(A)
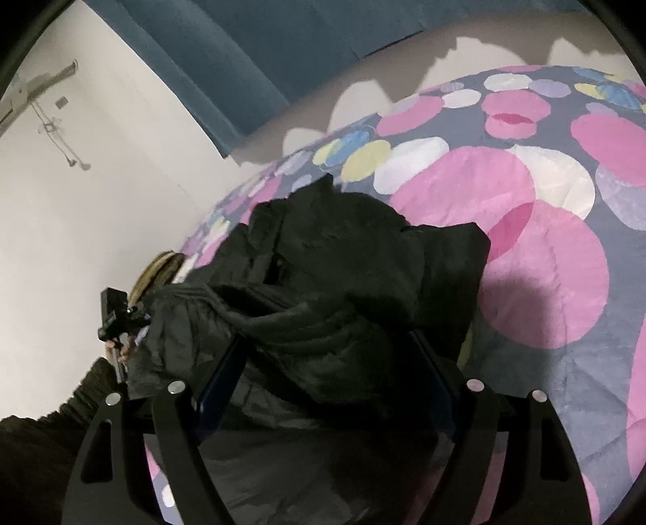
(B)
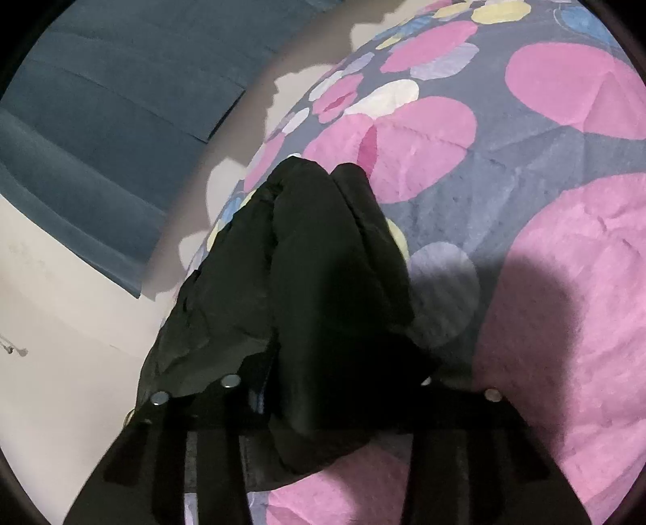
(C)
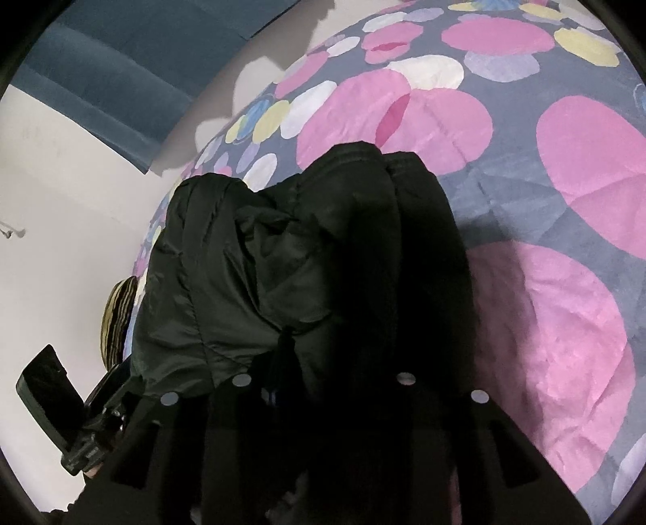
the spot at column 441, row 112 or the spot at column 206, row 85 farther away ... spot at column 206, row 85
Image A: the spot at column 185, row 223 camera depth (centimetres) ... 116.3
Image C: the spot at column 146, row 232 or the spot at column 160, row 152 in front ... spot at column 160, row 152
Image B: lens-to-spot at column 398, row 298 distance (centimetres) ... 10.5
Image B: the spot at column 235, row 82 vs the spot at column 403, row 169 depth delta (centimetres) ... 30.0
